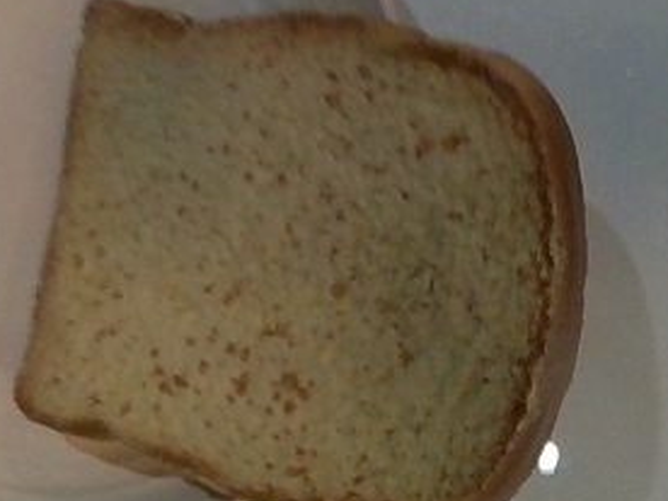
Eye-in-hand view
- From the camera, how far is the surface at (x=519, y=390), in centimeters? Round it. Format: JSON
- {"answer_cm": 18}
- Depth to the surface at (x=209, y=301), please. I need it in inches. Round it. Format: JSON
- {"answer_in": 9}
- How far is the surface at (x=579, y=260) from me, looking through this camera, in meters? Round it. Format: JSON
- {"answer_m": 0.19}
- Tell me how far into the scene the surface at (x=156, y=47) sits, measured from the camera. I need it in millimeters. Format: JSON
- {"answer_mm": 230}
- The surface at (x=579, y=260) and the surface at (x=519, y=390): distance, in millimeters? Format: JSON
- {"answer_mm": 28}
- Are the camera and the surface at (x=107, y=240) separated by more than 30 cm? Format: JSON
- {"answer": false}
